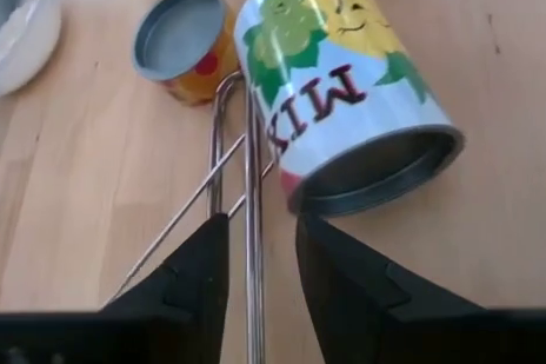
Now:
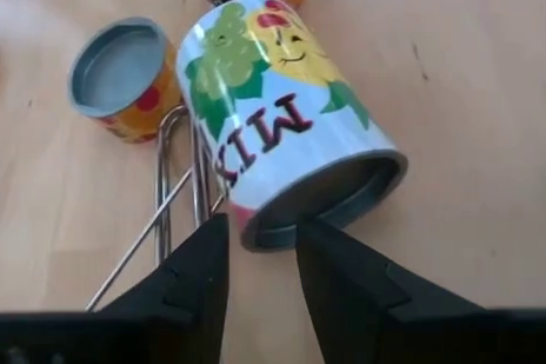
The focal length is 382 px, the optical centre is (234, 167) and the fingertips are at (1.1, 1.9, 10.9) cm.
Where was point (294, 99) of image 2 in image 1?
[350, 70]
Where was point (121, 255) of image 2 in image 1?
[174, 213]
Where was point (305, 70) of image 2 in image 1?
[363, 39]
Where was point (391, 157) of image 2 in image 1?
[447, 132]
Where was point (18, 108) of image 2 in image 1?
[86, 69]
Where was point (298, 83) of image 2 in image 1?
[355, 53]
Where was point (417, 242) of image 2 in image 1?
[469, 219]
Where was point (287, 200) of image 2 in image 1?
[335, 169]
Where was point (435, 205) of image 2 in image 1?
[492, 184]
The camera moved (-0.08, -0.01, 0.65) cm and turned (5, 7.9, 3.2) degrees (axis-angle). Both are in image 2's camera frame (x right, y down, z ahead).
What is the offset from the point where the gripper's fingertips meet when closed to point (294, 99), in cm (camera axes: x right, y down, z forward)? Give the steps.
In image 1: (350, 70)
Lens distortion: small
Corrected for the turn = (350, 70) rotated by (-5, -7.9, -3.2) degrees = (289, 103)
Parallax in x = 289 - 294 = -5 px, too small to triangulate
Depth by eye: about 12.5 cm
Right of the camera = (x - centre x) * depth / focal length = (294 - 234) * 12.5 / 382 = 2.0 cm
Down from the camera = (y - centre y) * depth / focal length = (99 - 167) * 12.5 / 382 = -2.2 cm
From the fingertips = (right, down, depth) - fingertips = (2.0, -2.2, 12.5) - (1.1, 1.9, 10.9) = (0.9, -4.1, 1.6) cm
If I closed now, would that point be between the fingertips? no
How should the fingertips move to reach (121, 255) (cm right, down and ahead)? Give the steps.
In image 1: (174, 213)
Lens distortion: small
Corrected for the turn = (174, 213) rotated by (-5, -7.9, -3.2) degrees = (121, 254)
Parallax in y = 254 - 255 = -1 px, too small to triangulate
Depth by eye: about 19.8 cm
Right of the camera = (x - centre x) * depth / focal length = (121 - 234) * 19.8 / 382 = -5.9 cm
Down from the camera = (y - centre y) * depth / focal length = (255 - 167) * 19.8 / 382 = 4.6 cm
From the fingertips = (right, down, depth) - fingertips = (-5.9, 4.6, 19.8) - (1.1, 1.9, 10.9) = (-7.0, 2.7, 8.9) cm
If I closed now, would that point be between the fingertips? no
